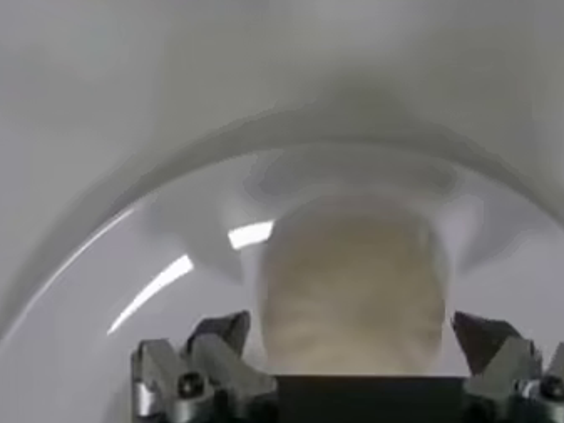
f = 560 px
The additional distance from the camera to pixel (487,311), beyond pixel (236,410), is 0.100 m.
In this image, the depth of pixel (263,164) is roughly 0.235 m.
The camera sees pixel (54,313) at a depth of 0.234 m.
In camera coordinates, pixel (102,296) has a depth of 0.238 m.
The range from the camera to pixel (19,286) is 0.257 m.
Pixel (325,86) appears at a camera distance of 0.264 m.
